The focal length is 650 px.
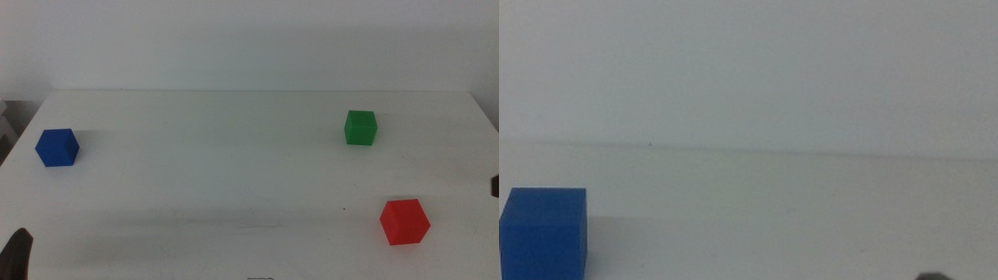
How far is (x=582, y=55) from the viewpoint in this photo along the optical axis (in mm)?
616

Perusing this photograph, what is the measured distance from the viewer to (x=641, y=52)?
617mm

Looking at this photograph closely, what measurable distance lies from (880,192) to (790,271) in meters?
0.164

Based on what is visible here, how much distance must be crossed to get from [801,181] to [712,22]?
0.170 meters

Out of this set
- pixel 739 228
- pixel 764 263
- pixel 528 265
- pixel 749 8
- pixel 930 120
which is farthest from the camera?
pixel 930 120

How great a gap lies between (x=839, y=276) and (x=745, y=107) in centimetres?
22.5

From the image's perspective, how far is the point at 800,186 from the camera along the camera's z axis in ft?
1.977

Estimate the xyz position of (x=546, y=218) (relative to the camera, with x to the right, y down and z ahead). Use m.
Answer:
(-0.130, 0.050, 0.410)

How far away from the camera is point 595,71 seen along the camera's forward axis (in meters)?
0.623

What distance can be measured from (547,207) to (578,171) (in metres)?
0.188

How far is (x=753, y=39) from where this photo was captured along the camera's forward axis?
2.019 feet

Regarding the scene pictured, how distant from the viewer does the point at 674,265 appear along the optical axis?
1.553 feet

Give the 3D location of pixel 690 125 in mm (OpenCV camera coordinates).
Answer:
(-57, -15, 647)

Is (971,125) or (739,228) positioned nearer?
(739,228)

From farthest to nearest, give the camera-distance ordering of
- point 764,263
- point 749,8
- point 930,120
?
1. point 930,120
2. point 749,8
3. point 764,263

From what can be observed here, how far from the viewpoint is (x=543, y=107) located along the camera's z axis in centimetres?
63.6

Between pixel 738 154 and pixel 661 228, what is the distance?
0.164 m

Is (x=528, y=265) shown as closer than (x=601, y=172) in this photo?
Yes

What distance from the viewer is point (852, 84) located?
636mm

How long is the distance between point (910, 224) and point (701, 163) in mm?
205

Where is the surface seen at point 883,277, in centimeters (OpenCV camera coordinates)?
(9.6, 9.9, 47.3)

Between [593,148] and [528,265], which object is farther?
[593,148]

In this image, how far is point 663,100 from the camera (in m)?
0.637
